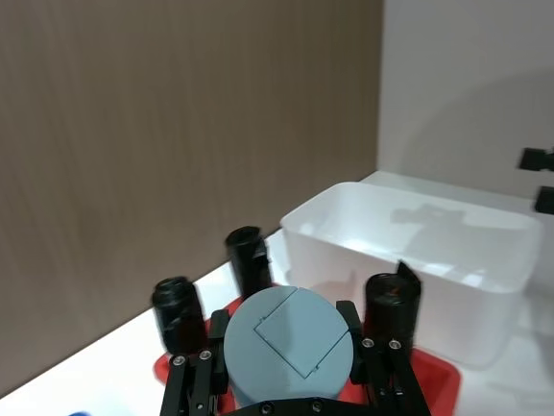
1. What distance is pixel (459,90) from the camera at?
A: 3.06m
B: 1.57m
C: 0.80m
C
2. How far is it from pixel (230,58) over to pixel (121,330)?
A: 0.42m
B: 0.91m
A
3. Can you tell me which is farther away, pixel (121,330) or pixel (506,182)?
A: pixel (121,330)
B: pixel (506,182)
B
